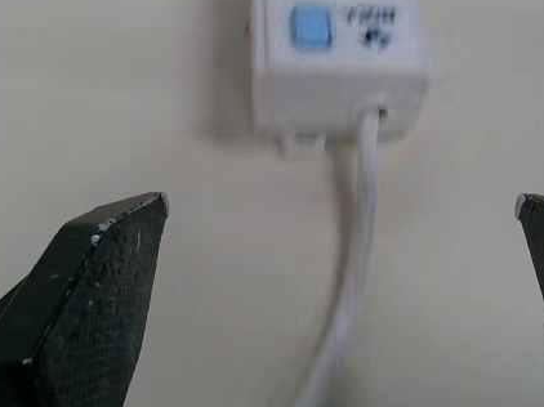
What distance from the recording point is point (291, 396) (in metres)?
0.124

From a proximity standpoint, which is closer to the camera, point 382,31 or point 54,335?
point 54,335

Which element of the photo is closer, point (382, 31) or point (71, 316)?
point (71, 316)

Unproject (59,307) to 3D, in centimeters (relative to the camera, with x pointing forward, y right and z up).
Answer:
(6.4, -2.6, -1.3)

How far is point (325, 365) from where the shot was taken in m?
0.126

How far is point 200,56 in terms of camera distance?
0.587ft

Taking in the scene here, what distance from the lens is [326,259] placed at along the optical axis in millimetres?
140

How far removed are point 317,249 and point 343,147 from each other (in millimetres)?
38

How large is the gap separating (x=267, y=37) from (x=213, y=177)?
44 millimetres

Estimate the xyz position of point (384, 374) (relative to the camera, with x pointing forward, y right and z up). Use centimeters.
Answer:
(12.3, 2.7, -4.1)

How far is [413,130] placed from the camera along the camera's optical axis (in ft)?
0.535

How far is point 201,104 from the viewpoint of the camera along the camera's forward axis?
0.168m

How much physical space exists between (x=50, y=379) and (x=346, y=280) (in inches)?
3.46

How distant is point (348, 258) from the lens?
0.141m

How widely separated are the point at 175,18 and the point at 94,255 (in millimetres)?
141

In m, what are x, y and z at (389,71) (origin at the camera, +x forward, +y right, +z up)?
(0.139, 0.033, 0.037)

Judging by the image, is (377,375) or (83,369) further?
(377,375)

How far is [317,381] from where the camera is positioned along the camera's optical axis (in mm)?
125

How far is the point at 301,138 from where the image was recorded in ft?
0.525

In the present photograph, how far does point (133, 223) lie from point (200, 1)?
0.136 metres

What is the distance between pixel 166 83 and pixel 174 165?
0.034m
